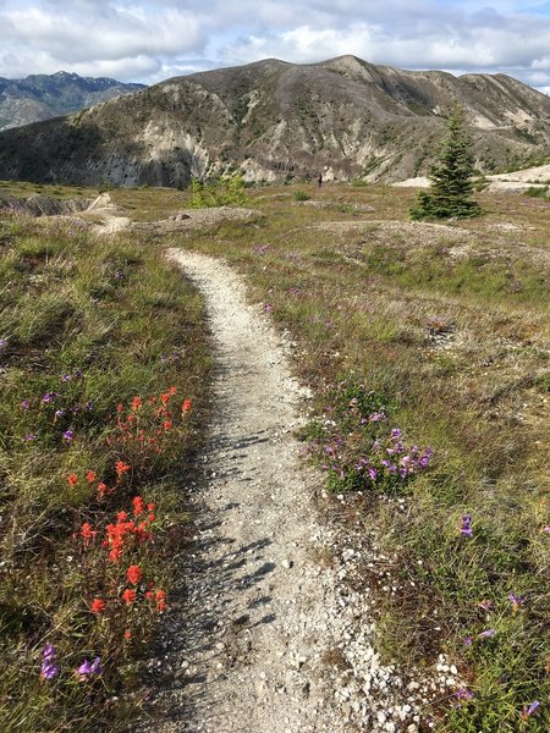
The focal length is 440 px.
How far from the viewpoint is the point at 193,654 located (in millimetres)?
3777

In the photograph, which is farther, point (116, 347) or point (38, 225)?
point (38, 225)

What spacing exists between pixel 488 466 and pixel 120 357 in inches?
246

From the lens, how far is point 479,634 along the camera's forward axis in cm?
389

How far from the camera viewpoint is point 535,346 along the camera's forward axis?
12.0 m

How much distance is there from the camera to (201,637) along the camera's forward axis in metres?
3.93

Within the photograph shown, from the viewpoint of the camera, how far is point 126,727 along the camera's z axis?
318 centimetres

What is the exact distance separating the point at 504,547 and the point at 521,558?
0.61 feet

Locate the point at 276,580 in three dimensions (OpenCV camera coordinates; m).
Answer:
(0.02, 2.20, 4.52)

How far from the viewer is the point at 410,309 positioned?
14016 mm

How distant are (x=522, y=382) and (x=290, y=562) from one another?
25.1 ft

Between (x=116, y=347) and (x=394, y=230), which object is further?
(x=394, y=230)

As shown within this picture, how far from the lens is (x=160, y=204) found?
234ft

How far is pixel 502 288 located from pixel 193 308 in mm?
18085

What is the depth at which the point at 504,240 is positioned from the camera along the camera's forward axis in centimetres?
3058

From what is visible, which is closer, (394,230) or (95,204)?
(394,230)

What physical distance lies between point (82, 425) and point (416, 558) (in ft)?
14.6

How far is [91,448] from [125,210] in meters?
53.7

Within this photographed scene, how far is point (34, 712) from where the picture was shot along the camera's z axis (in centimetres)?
285

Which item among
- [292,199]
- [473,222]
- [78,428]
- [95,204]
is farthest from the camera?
[95,204]

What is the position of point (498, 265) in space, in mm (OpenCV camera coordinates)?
(12611, -5701, 24906)

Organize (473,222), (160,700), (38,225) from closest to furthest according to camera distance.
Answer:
(160,700), (38,225), (473,222)

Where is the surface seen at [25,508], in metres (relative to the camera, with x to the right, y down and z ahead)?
(-2.50, 1.43, 4.41)
